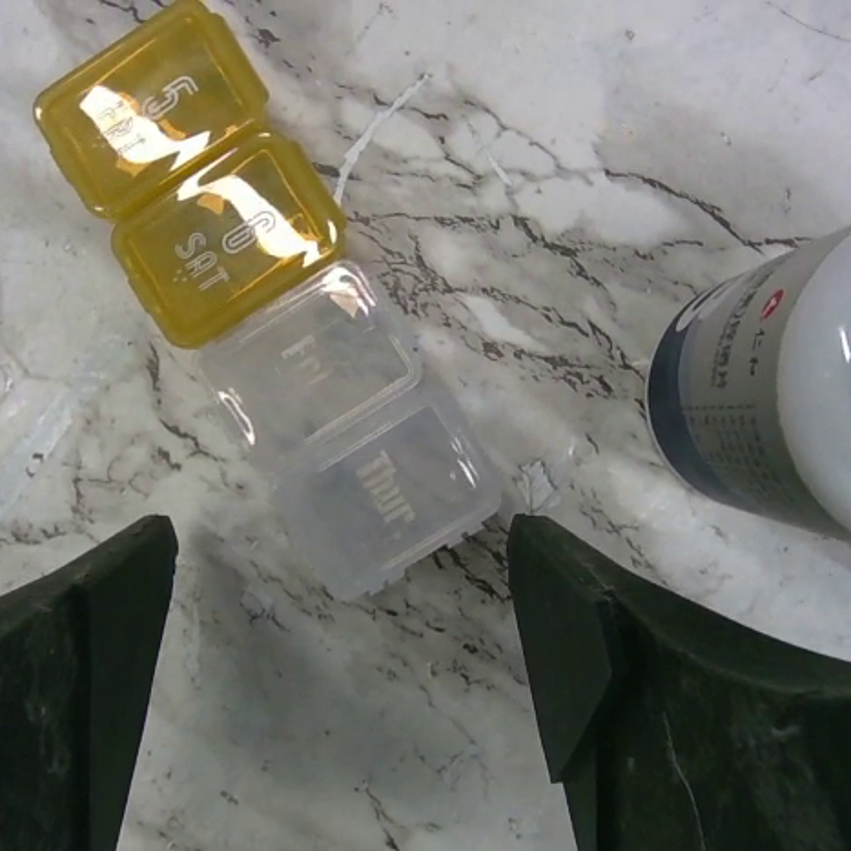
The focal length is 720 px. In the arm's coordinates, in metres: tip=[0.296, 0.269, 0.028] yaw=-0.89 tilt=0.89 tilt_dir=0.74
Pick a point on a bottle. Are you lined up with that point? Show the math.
Bottle: at (808, 390)
Spot straight below the gripper: (340, 528)
Error right in the image ≈ 0.066 m
Error up in the image ≈ 0.024 m
Image right, in the arm's axes = (cos(yaw), sin(yaw)) = (cos(-0.89), sin(-0.89)) = (0.629, -0.777)
Image up, in the arm's axes = (-sin(yaw), cos(yaw)) = (0.777, 0.629)
Move = error right × image right + error up × image up = 0.066 × (0.629, -0.777) + 0.024 × (0.777, 0.629) = (0.060, -0.036) m
Target = tip + move = (0.296, 0.269) + (0.060, -0.036) = (0.356, 0.233) m
Distance to move = √(0.060² + (-0.036)²) = 0.070 m
Lined up (within 0.02 m)? 0.070 ≥ 0.02, so no
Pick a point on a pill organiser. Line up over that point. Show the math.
Pill organiser: at (270, 310)
Spot straight below the gripper: (340, 528)
Error right in the image ≈ -0.012 m
Error up in the image ≈ 0.043 m
Image right, in the arm's axes = (cos(yaw), sin(yaw)) = (cos(-0.89), sin(-0.89)) = (0.629, -0.777)
Image up, in the arm's axes = (-sin(yaw), cos(yaw)) = (0.777, 0.629)
Move = error right × image right + error up × image up = -0.012 × (0.629, -0.777) + 0.043 × (0.777, 0.629) = (0.026, 0.036) m
Target = tip + move = (0.296, 0.269) + (0.026, 0.036) = (0.322, 0.305) m
Distance to move = √(0.026² + 0.036²) = 0.044 m
Lined up before the move (within 0.02 m)? 0.044 ≥ 0.02, so no
